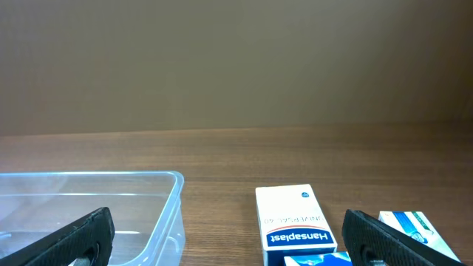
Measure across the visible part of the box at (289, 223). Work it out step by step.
Physical size ≈ 8.0 cm
Endpoints: (259, 227), (325, 220)
Apparent size = sqrt((325 - 259)^2 + (227 - 220)^2) = 66 px
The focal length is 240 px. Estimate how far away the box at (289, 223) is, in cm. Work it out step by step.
Depth = focal length * physical size / apparent size = 240 * 8.0 / 66 = 29.1 cm
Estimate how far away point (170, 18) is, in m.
0.53
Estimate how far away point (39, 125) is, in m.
0.67
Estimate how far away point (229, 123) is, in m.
0.64
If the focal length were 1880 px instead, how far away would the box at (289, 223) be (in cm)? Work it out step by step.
Depth = focal length * physical size / apparent size = 1880 * 8.0 / 66 = 227.9 cm
